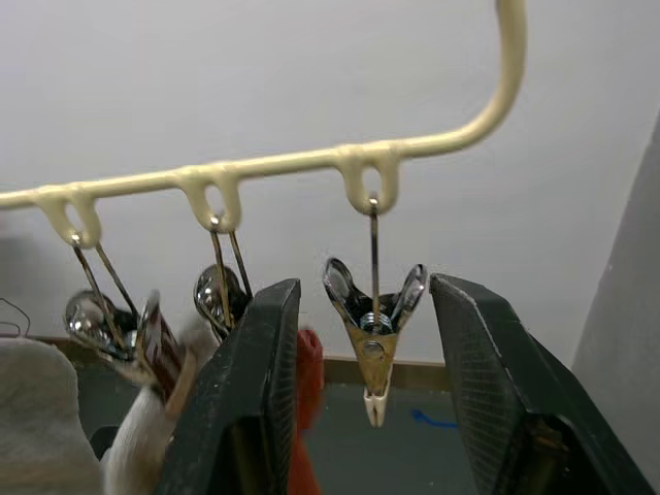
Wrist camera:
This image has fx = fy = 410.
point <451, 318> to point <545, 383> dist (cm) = 3
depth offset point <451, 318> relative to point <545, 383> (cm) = 3
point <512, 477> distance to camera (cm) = 6
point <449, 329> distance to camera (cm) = 9
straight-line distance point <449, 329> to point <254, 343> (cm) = 5
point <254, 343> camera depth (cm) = 7
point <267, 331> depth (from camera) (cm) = 7
